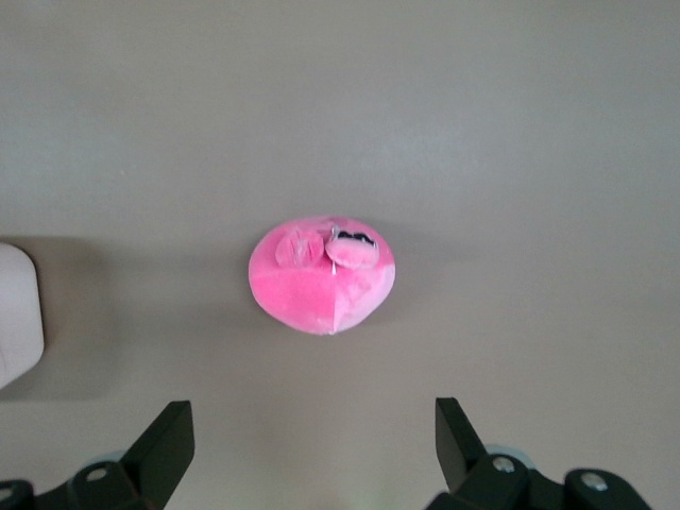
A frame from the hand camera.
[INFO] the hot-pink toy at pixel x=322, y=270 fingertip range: 34.9 centimeters
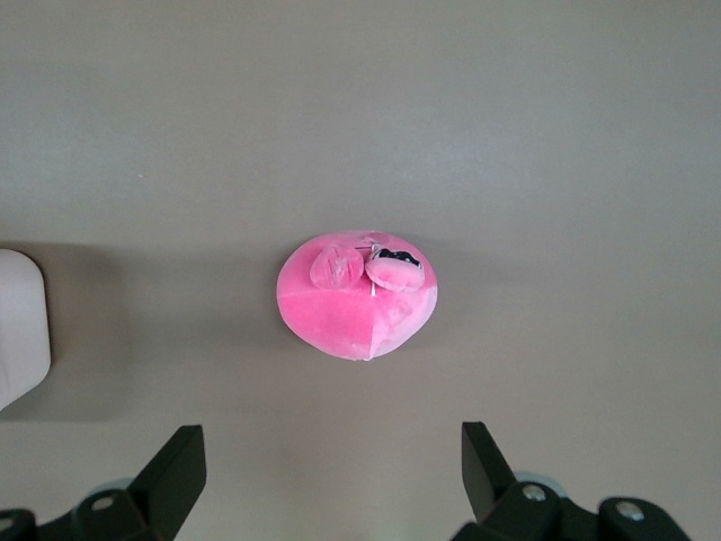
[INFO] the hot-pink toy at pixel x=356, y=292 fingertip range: 32.9 centimeters
